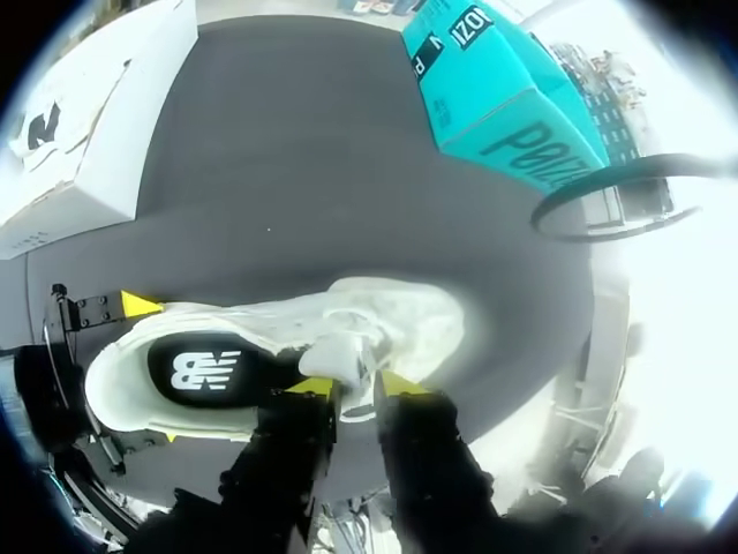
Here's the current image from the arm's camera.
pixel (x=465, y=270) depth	272 mm
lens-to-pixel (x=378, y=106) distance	239 mm
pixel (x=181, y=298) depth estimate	170 mm
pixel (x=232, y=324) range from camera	142 mm
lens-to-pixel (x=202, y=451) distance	164 mm
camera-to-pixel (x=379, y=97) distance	240 mm
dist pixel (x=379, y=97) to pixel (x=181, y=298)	308 mm
